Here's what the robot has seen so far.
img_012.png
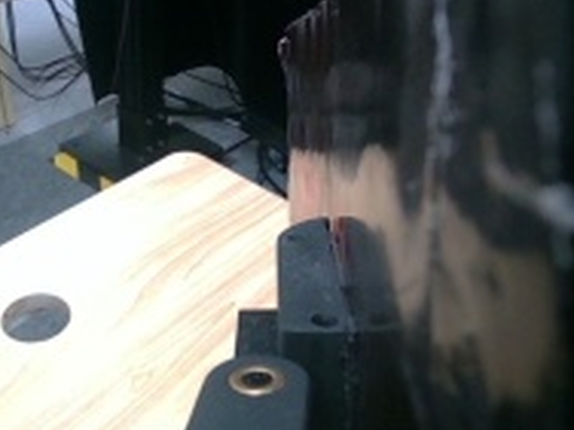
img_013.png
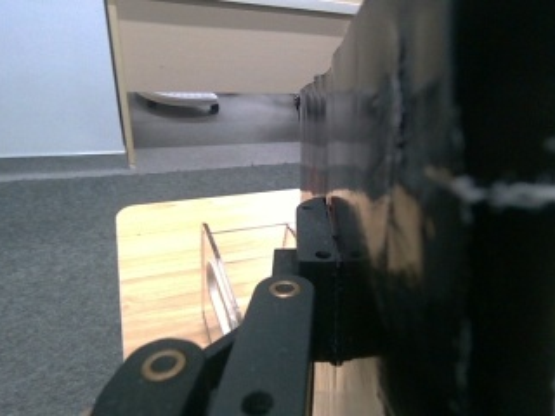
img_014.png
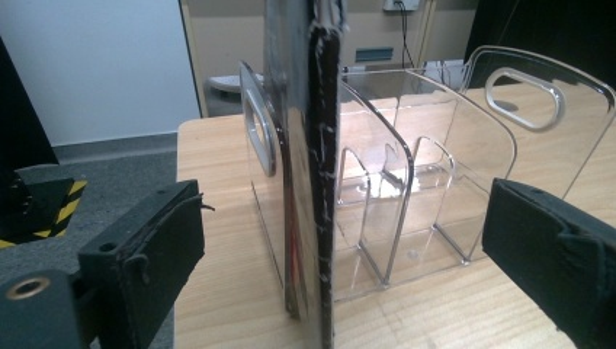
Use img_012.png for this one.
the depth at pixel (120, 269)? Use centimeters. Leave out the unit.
54.0
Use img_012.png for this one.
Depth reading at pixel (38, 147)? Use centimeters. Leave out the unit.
168.7
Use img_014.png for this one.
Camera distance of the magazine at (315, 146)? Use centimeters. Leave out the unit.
8.5
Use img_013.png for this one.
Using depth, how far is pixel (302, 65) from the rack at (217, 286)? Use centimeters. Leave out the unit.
148.8
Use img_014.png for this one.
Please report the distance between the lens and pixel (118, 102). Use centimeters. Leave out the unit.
139.1
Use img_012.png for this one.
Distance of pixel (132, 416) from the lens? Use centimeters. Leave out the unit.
43.4
